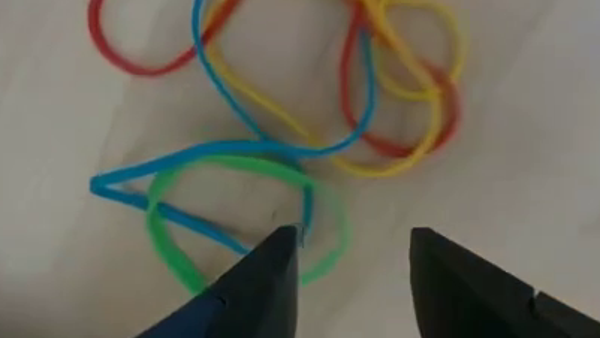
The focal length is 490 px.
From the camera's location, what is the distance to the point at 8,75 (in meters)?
0.14

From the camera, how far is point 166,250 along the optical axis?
0.511 ft

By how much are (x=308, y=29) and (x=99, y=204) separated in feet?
0.28

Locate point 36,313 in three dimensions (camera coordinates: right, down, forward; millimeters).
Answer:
(-93, 51, 170)

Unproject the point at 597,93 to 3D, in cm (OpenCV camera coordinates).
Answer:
(8.2, -2.1, 13.3)

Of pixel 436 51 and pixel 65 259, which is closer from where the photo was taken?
pixel 436 51

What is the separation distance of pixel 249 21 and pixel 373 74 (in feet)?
0.12

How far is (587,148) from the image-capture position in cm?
13.7

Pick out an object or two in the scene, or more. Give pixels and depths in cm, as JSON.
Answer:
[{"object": "tabletop", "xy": [590, 69], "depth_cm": 13.1}]

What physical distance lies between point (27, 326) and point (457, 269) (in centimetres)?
15.9

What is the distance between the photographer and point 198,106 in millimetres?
143

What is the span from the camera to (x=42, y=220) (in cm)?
15.8

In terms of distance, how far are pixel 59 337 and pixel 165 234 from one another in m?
0.06

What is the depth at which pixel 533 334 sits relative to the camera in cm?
6.1

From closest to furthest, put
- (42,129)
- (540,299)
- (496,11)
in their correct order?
(540,299) → (496,11) → (42,129)

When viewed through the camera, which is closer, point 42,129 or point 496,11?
point 496,11

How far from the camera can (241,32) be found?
0.14 m

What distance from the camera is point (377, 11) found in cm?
12.7
